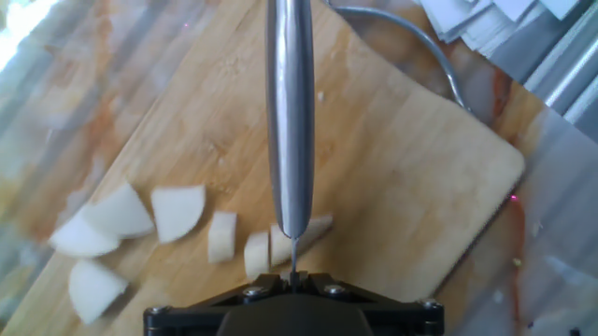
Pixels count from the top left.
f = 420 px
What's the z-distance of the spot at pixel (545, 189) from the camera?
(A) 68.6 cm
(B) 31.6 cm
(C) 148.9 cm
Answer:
B
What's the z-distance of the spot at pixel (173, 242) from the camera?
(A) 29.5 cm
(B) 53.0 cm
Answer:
A
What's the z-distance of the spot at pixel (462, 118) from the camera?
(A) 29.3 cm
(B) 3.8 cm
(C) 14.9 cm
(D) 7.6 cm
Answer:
A
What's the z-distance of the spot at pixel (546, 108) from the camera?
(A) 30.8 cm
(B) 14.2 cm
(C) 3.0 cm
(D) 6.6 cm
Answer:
A
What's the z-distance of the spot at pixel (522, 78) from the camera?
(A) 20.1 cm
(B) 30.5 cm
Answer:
B
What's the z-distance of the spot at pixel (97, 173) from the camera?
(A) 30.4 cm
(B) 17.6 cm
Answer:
A
